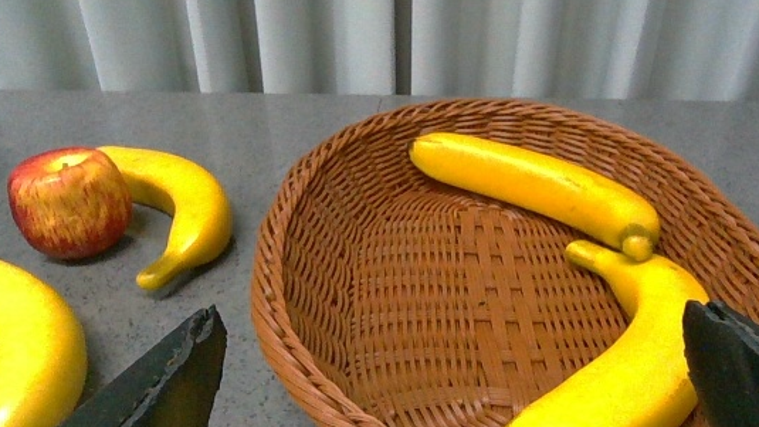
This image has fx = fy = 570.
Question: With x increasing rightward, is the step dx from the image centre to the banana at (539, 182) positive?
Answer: yes

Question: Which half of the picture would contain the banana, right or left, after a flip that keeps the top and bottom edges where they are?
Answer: left

